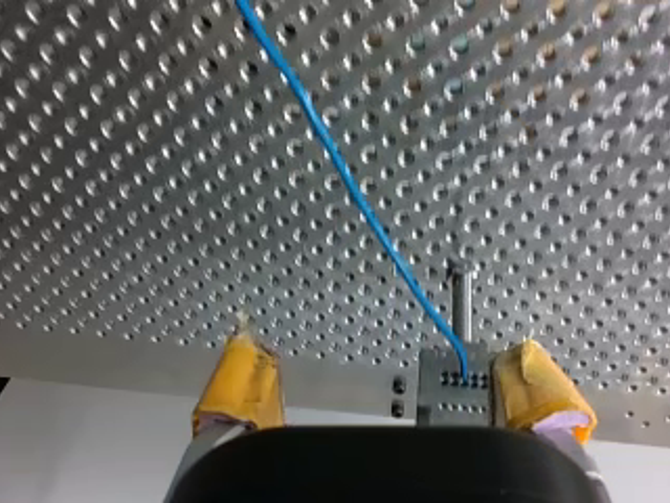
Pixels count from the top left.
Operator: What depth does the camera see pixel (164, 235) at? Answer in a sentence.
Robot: The estimated depth of pixel (164, 235) from the camera is 39.8 centimeters.
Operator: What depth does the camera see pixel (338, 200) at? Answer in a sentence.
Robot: The estimated depth of pixel (338, 200) from the camera is 35.9 centimeters.
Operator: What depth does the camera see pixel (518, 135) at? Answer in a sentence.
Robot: The estimated depth of pixel (518, 135) from the camera is 31.5 centimeters.
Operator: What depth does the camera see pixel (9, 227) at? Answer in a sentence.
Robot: The estimated depth of pixel (9, 227) from the camera is 41.3 centimeters.
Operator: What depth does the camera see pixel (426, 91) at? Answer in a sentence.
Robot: The estimated depth of pixel (426, 91) from the camera is 30.8 centimeters.
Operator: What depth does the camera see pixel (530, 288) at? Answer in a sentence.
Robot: The estimated depth of pixel (530, 288) from the camera is 38.2 centimeters.
